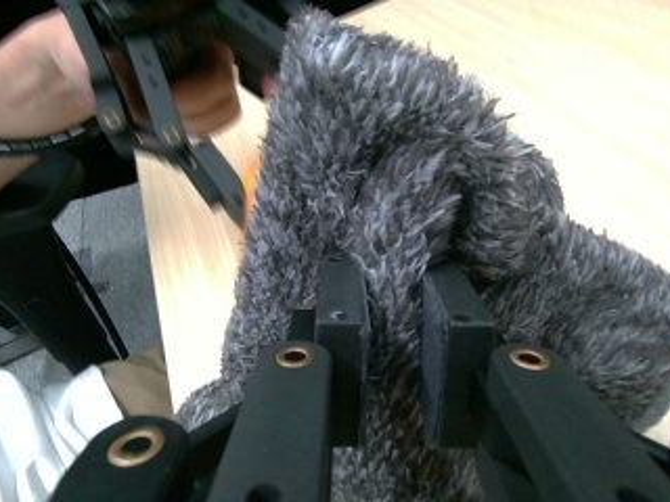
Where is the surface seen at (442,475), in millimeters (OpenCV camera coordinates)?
(23, 47, 95)

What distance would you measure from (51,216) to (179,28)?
0.26 metres

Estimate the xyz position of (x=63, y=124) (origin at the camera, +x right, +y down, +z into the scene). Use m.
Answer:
(-0.179, -0.084, 0.301)

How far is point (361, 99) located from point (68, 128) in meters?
0.29

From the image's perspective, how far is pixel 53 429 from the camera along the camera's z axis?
0.34 meters

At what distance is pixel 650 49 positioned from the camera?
0.36m

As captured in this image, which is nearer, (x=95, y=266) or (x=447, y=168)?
(x=447, y=168)

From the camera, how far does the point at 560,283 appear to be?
3.84 inches

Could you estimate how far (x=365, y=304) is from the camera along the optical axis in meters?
0.08

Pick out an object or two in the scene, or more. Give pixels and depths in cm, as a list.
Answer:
- grey furry cover (398, 241): 8.7 cm

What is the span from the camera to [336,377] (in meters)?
0.07

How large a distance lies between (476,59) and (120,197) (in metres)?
1.59

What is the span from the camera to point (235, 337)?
0.11 m

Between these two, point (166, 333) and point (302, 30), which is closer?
point (302, 30)

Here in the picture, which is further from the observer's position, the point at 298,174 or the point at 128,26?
the point at 128,26

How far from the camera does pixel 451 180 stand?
85mm

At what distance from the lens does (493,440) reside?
2.76 inches
